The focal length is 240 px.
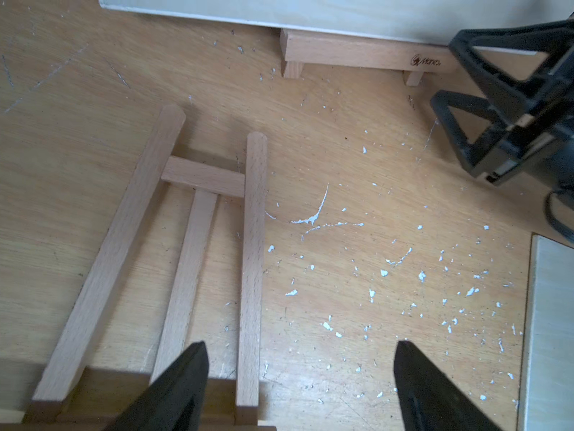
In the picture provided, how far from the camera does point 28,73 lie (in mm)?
211

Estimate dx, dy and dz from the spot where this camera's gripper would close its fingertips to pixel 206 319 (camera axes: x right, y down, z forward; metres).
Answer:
(-0.076, 0.036, 0.124)

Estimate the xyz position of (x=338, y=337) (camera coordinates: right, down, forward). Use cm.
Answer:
(5.3, 11.6, 24.4)

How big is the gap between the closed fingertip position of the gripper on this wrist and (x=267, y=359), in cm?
15.3

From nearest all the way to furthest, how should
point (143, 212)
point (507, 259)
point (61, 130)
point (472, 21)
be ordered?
point (143, 212) → point (61, 130) → point (472, 21) → point (507, 259)

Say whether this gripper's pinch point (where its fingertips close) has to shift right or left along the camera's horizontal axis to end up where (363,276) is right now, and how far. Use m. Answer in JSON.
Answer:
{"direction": "right", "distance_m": 0.079}

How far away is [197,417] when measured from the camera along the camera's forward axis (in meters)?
0.092

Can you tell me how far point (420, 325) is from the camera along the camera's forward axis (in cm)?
26.6

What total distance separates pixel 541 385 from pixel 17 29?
0.654 meters

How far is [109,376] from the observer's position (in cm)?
19.9

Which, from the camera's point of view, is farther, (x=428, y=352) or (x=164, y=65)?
(x=428, y=352)

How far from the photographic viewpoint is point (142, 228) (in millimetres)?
196

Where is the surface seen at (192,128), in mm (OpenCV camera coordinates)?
(-90, -78, 235)

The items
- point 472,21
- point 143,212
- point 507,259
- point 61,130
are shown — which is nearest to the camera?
point 143,212

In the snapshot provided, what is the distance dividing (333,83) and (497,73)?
14.8 cm

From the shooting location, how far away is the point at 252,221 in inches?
8.15

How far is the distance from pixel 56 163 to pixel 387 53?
31.1cm

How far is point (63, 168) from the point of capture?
0.685 feet

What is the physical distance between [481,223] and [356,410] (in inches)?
10.20

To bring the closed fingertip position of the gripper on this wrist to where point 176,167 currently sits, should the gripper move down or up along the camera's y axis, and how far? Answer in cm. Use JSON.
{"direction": "up", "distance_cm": 8.7}

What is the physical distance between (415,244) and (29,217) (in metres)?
0.363

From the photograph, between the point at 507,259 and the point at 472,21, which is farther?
the point at 507,259

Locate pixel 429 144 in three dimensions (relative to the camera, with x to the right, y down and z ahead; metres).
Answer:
(0.179, -0.083, 0.297)

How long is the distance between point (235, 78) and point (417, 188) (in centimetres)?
23.4

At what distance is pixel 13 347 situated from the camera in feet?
0.617

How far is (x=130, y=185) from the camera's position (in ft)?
0.619

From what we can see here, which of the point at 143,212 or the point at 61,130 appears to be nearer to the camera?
the point at 143,212
